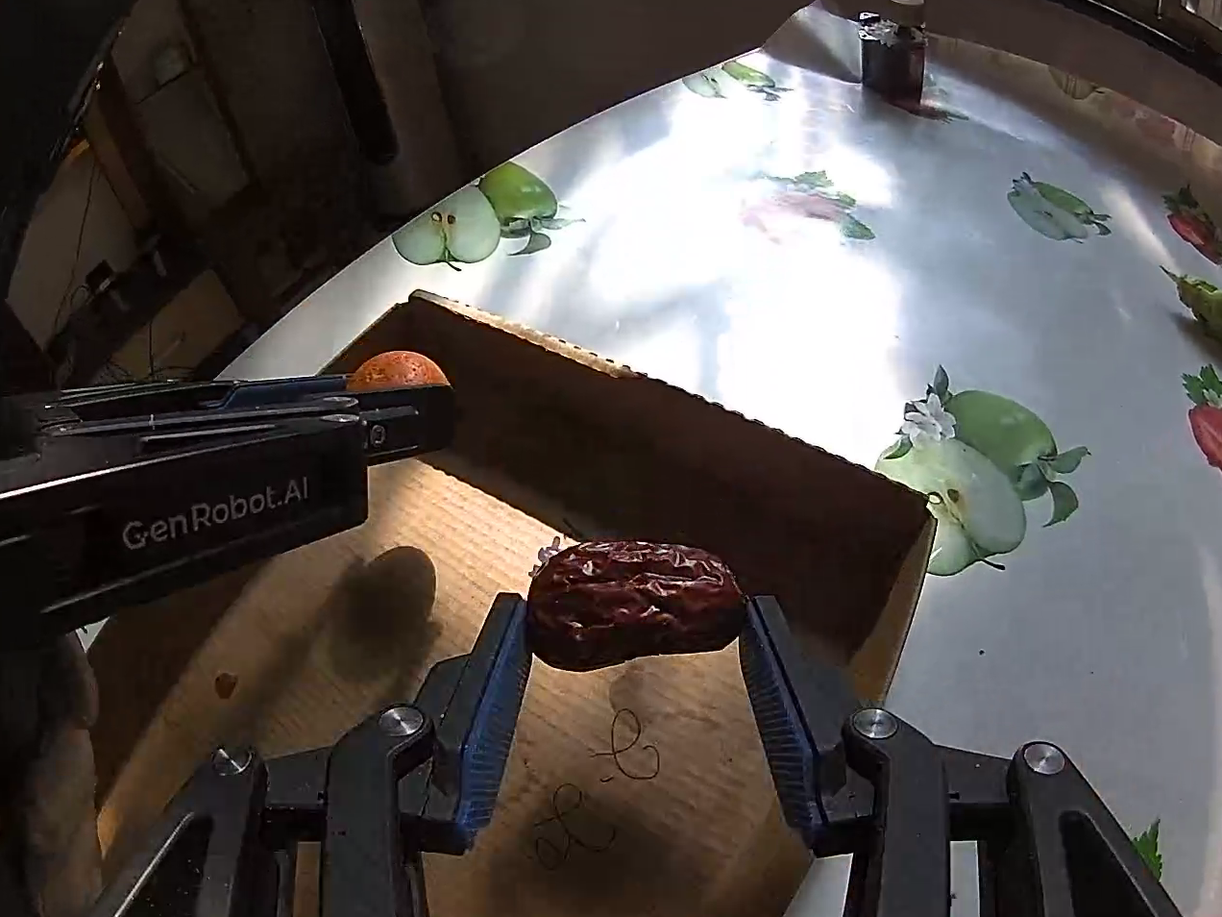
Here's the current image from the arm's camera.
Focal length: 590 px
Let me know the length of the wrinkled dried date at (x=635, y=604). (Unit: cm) 4.3 cm
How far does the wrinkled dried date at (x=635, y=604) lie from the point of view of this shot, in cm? 11.1 cm
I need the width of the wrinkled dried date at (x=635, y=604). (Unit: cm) 2.4 cm
